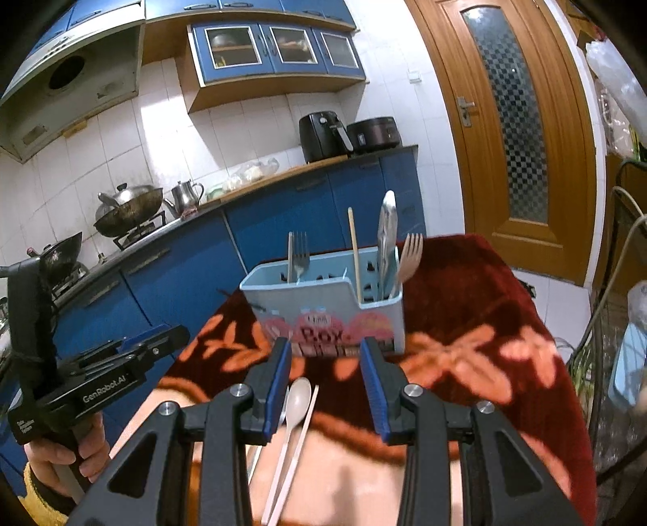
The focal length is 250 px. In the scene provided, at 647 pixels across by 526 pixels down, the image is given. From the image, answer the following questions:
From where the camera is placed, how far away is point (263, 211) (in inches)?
32.51

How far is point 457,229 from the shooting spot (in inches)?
56.00

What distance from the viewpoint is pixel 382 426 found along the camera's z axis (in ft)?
0.232

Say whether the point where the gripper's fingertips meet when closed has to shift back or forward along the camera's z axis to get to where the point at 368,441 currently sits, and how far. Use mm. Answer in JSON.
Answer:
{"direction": "forward", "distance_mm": 63}

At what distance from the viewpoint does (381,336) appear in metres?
0.277

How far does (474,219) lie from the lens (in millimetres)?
1290

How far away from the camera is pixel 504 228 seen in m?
1.166

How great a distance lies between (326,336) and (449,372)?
0.149 meters

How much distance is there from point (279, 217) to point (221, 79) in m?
0.707

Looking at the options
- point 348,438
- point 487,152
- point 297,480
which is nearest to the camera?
point 297,480

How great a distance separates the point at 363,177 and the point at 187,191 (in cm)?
83.7

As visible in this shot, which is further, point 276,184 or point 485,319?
point 276,184

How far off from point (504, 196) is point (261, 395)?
60.21 inches

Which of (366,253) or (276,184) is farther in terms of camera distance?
(276,184)

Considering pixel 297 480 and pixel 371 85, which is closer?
pixel 297 480

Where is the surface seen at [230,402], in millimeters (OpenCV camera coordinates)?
(-31, 40, 71)

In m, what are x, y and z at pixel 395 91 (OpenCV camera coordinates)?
(0.447, -1.189, 1.177)

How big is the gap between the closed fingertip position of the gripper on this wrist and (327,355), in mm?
191

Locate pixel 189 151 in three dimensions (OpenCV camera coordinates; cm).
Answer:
(-68.1, -65.3, 99.8)

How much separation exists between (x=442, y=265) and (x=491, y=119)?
1172 millimetres

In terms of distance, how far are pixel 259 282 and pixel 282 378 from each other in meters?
0.256

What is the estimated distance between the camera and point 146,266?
1.976 ft

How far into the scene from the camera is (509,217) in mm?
1110

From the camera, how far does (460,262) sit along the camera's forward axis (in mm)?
395

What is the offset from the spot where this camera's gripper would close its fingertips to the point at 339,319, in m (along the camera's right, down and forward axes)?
(0.015, 0.006, 0.143)

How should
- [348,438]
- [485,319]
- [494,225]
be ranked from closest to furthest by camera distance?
[348,438] → [485,319] → [494,225]

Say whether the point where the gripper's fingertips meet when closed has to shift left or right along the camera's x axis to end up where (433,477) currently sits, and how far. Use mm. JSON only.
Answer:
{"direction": "right", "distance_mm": 26}
